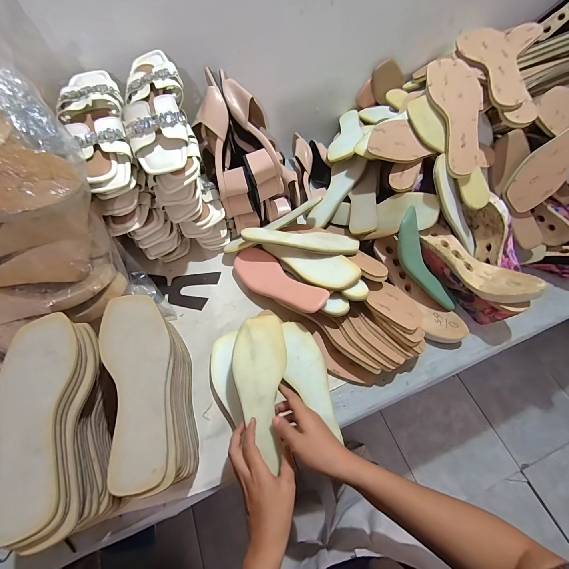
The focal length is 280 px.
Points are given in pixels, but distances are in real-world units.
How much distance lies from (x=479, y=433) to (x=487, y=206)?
100.4cm

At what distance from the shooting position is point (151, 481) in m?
0.30

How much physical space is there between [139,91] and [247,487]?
62.7 cm

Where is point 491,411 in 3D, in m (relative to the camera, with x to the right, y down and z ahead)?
(0.860, 0.529, 1.171)

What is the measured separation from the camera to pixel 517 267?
57.2 centimetres

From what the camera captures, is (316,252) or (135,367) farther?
(316,252)

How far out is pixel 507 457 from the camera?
3.525ft

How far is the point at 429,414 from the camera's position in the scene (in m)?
1.15

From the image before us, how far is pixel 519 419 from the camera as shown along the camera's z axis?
115.2cm

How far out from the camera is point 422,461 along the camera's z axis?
3.508 ft

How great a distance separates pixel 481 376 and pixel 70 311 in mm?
1465

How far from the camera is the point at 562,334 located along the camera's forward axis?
129.8 centimetres

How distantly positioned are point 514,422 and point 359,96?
53.33 inches

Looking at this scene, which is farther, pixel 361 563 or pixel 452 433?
pixel 452 433

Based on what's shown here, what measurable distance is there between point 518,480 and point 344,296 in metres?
1.16

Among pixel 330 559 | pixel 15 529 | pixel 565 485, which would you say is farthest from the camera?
pixel 565 485

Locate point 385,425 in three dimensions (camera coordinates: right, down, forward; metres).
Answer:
(0.407, 0.568, 1.135)

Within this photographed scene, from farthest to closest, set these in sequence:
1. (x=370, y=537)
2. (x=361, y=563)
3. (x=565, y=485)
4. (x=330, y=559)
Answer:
(x=565, y=485) → (x=370, y=537) → (x=330, y=559) → (x=361, y=563)

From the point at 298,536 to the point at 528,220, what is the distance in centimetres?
92.2

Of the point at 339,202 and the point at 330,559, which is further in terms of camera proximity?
the point at 339,202

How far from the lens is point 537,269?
2.069 ft

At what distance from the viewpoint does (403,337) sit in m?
0.49

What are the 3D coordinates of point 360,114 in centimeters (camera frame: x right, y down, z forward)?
(20.8, -46.5, 77.0)
